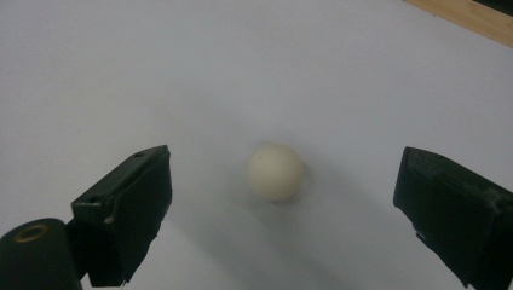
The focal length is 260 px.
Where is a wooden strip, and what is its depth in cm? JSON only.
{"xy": [472, 15], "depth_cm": 32.3}
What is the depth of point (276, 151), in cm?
17.3
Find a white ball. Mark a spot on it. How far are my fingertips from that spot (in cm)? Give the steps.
Where the fingertips would meet: pixel (276, 160), depth ≈ 11.2 cm
White ball: pixel (275, 166), depth ≈ 16.8 cm
Ahead = object depth − fingertip depth = 16.8 − 11.2 = 5.6 cm
Right of the fingertips ≈ 0.3 cm
Down from the fingertips ≈ 0.7 cm
Distance = √(ahead² + right² + down²) = √(5.6² + 0.3² + 0.7²) = 5.7 cm
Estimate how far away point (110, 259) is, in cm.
6.2
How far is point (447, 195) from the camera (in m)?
0.07
